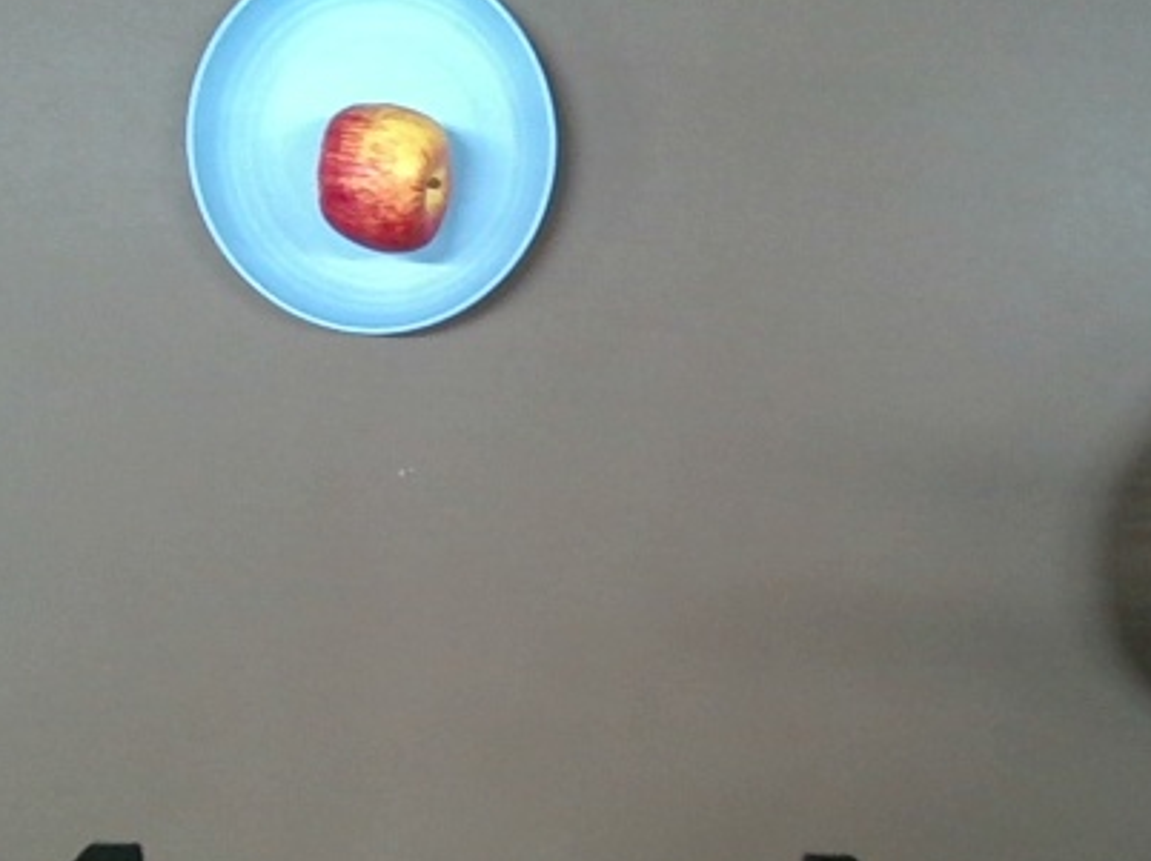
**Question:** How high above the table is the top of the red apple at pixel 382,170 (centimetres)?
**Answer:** 7.2 centimetres

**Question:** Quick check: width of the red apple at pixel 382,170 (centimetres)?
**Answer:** 6.4 centimetres

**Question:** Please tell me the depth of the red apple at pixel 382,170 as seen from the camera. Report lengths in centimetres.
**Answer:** 54.4 centimetres

